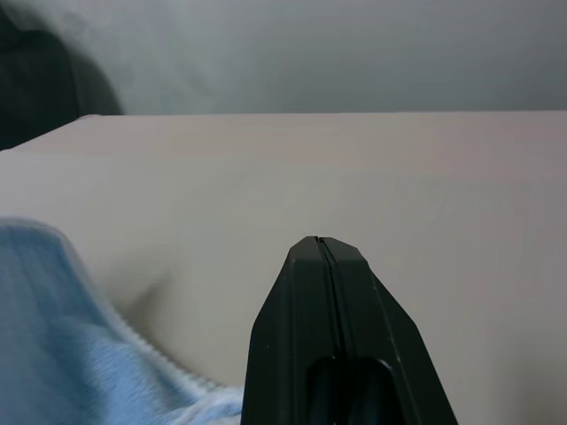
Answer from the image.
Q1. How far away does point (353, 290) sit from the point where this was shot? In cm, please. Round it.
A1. 7 centimeters

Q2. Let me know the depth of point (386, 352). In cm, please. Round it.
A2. 6 centimeters

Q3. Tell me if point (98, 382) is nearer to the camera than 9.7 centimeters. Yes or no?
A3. No

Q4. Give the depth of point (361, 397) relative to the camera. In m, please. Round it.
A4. 0.06 meters

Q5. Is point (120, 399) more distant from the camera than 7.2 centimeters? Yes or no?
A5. Yes

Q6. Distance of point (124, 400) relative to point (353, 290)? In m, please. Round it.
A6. 0.15 meters

